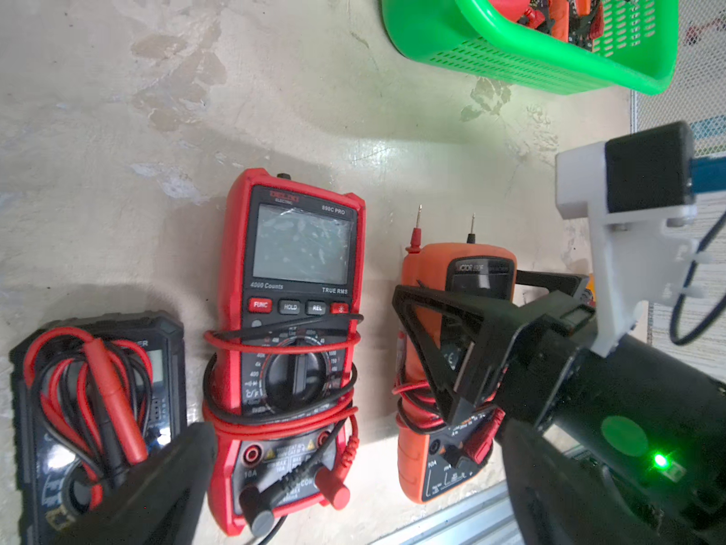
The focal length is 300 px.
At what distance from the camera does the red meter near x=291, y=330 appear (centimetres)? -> about 16.5 cm
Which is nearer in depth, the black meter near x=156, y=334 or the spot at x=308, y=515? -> the black meter near x=156, y=334
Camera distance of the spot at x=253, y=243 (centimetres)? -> about 15.7 cm
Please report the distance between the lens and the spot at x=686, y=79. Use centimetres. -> about 45.5 cm
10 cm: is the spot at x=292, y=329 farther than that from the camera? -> yes
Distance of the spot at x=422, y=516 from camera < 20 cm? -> no
